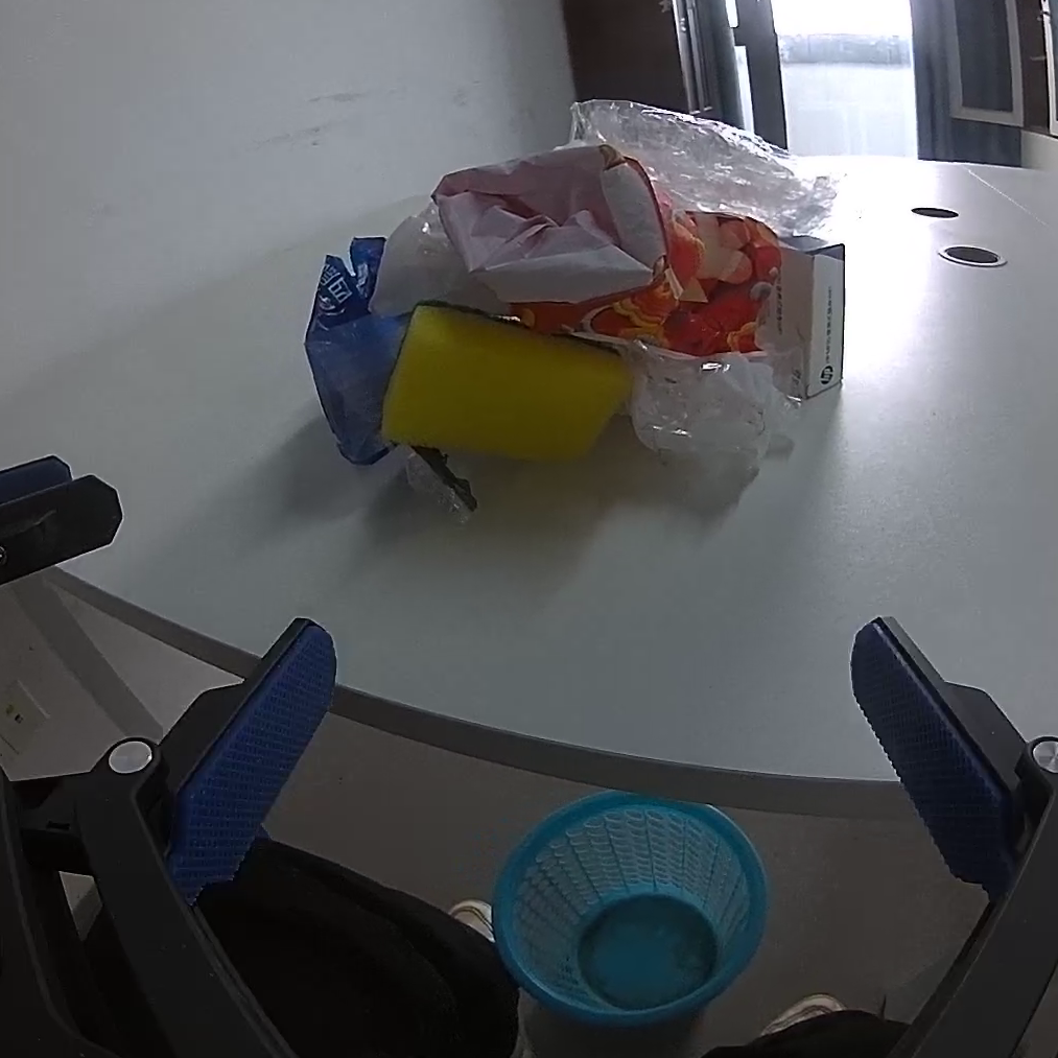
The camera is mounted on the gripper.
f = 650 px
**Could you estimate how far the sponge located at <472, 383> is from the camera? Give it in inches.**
9.3 inches.

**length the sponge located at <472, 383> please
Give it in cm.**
9.1 centimetres.

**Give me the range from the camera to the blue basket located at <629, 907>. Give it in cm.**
68.9 centimetres.

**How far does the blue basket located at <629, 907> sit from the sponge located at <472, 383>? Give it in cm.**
78.0 centimetres.

